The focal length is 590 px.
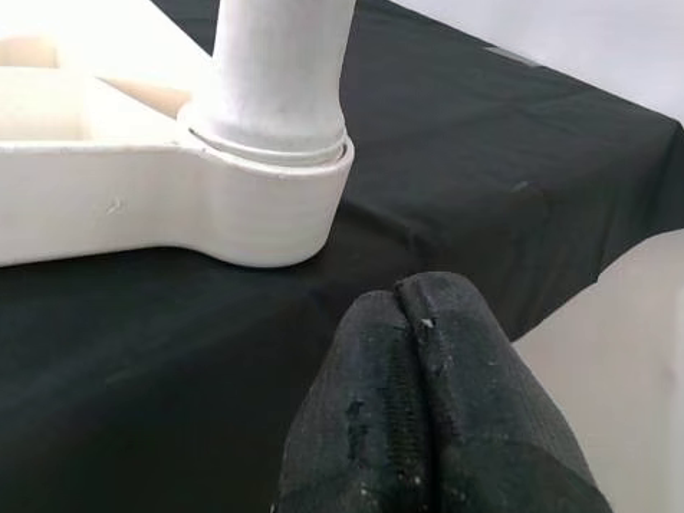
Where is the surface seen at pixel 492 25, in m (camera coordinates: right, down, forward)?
(0.163, -0.251, 0.623)

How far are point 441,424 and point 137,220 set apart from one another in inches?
6.10

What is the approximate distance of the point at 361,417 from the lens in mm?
63

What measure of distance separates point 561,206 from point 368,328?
31.4 cm

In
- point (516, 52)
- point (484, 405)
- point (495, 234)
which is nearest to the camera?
point (484, 405)

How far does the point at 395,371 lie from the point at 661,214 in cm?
54.6

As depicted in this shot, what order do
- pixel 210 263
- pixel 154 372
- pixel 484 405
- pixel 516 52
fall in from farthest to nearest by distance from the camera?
pixel 516 52 → pixel 210 263 → pixel 154 372 → pixel 484 405

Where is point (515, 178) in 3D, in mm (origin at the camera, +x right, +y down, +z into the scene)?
(99, -44, 329)

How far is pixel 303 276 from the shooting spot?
0.699ft

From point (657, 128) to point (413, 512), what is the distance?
52.6cm

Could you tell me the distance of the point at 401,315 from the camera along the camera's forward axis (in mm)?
80

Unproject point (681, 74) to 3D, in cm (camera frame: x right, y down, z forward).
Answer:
(31.0, -16.7, 51.7)

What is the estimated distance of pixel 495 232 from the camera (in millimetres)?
300

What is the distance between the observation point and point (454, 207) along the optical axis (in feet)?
0.92

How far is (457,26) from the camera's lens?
64.9cm

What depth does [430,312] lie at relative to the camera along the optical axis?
76 millimetres

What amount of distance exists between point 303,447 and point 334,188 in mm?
147

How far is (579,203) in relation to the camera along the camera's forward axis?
383 mm

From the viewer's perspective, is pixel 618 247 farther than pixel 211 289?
Yes

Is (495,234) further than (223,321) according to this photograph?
Yes

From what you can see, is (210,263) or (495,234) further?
(495,234)

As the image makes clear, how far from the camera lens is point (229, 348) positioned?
0.18 m

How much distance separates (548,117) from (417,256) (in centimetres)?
25.6
